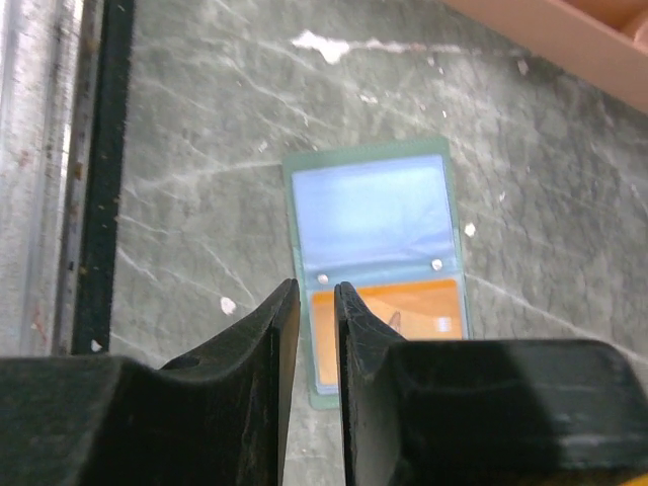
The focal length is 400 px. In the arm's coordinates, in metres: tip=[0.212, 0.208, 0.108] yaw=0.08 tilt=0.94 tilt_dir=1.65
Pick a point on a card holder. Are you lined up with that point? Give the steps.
Card holder: pixel (372, 213)
Going straight down, the gripper lands at: (327, 276)
Offset right in the picture ≈ 0.028 m
Offset up in the picture ≈ 0.039 m
Picture right, in the arm's axes = (cos(yaw), sin(yaw)) = (cos(0.08), sin(0.08)) = (0.997, 0.080)
Picture up, in the arm's axes = (-sin(yaw), cos(yaw)) = (-0.080, 0.997)
Move = offset right × picture right + offset up × picture up = 0.028 × (0.997, 0.080) + 0.039 × (-0.080, 0.997) = (0.025, 0.041) m
Goal = tip + move = (0.212, 0.208) + (0.025, 0.041) = (0.237, 0.249) m
Distance to move = √(0.025² + 0.041²) = 0.048 m
Lined up (within 0.02 m)? 0.048 ≥ 0.02, so no
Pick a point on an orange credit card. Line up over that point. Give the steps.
Orange credit card: pixel (421, 309)
Going straight down, the gripper lands at: (327, 276)
Offset right in the picture ≈ 0.056 m
Offset up in the picture ≈ -0.019 m
Picture right, in the arm's axes = (cos(yaw), sin(yaw)) = (cos(0.08), sin(0.08)) = (0.997, 0.080)
Picture up, in the arm's axes = (-sin(yaw), cos(yaw)) = (-0.080, 0.997)
Move = offset right × picture right + offset up × picture up = 0.056 × (0.997, 0.080) + (-0.019) × (-0.080, 0.997) = (0.057, -0.014) m
Goal = tip + move = (0.212, 0.208) + (0.057, -0.014) = (0.269, 0.194) m
Distance to move = √(0.057² + (-0.014)²) = 0.059 m
Lined up before the move (within 0.02 m)? 0.059 ≥ 0.02, so no
